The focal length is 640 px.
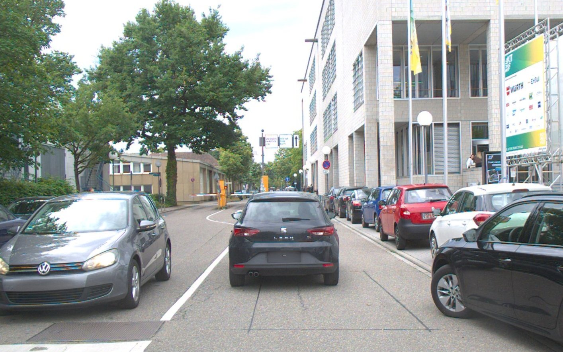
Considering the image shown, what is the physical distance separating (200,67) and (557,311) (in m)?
54.1

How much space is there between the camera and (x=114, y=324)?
23.5 ft

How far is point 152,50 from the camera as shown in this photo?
5635 cm

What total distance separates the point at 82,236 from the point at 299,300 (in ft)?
9.47

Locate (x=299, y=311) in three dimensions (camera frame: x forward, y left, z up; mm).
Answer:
(7803, -220, -1571)

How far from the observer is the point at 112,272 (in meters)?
7.86

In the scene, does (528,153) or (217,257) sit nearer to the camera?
(217,257)

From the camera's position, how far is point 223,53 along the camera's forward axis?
55.9 metres

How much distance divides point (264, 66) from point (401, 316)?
59817mm

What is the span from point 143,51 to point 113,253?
50561 mm

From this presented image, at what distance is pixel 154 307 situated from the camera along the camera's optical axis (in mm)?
8045

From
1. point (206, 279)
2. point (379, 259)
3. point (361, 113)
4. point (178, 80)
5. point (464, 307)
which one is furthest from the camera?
point (178, 80)

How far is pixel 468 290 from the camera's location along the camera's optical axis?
7.09 metres

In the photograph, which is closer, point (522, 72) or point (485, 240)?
point (485, 240)

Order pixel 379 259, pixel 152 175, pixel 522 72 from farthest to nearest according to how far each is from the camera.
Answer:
pixel 152 175 → pixel 522 72 → pixel 379 259

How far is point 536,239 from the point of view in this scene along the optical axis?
595cm

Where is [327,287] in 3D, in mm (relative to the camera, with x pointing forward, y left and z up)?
(9679, -696, -1606)

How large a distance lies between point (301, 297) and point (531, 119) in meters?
11.4

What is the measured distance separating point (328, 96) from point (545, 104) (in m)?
44.4

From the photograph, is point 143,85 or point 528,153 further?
point 143,85

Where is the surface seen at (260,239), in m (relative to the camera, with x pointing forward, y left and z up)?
(9.21, 0.29, -0.87)

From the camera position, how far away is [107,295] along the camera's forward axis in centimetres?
777

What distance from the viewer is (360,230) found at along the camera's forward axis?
21.9 meters
